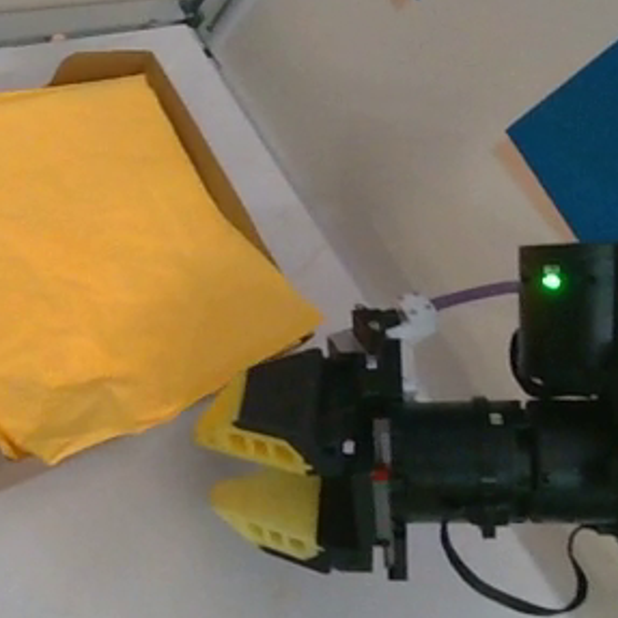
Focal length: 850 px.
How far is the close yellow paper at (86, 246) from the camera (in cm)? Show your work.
Real size ≈ 20.0 cm
Endpoints: (8, 93), (172, 413)
Size in the image = √((172 − 8)² + (413 − 93)²) = 360 px
Distance from the camera = focal length × real size / size in the image = 850 × 20.0 / 360 = 47.2 cm
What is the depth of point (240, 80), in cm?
71.0
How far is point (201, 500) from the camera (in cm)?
47.9
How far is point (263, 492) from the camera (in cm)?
42.1
